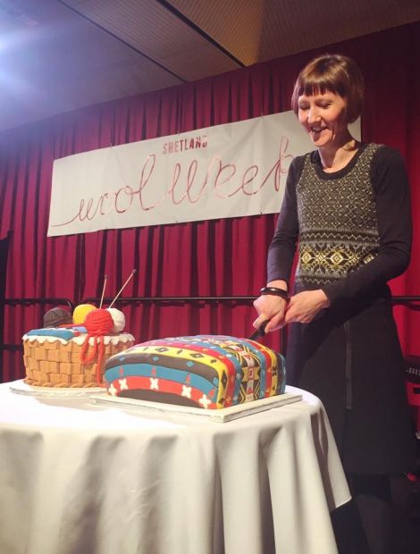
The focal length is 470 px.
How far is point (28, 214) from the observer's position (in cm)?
409

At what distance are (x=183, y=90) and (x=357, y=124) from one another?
1347mm

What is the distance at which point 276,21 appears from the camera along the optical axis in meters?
2.60

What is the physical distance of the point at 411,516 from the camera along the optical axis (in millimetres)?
1809

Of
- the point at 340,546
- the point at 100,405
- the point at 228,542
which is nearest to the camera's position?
the point at 228,542

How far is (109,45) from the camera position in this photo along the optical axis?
289cm

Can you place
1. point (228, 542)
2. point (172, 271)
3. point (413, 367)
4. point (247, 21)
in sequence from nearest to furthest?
1. point (228, 542)
2. point (413, 367)
3. point (247, 21)
4. point (172, 271)

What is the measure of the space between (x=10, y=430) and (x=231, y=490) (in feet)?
1.02

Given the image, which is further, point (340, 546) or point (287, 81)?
point (287, 81)

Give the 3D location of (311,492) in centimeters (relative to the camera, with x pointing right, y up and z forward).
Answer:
(15, -32, 69)

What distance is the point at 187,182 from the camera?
10.4 ft

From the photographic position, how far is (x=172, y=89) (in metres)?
3.40

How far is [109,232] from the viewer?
355cm

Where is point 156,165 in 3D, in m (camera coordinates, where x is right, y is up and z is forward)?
(-0.38, 0.79, 3.32)

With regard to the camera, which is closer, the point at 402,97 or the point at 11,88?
the point at 402,97

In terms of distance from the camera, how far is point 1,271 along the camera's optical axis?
333 centimetres

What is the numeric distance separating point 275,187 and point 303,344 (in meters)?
1.89

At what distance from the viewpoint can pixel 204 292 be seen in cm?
313

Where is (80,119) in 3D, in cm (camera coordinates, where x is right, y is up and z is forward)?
(-106, 130, 386)

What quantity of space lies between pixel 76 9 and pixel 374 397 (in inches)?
101

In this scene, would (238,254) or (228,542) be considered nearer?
(228,542)

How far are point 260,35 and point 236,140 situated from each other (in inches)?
24.3

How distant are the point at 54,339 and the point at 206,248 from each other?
2.35 meters
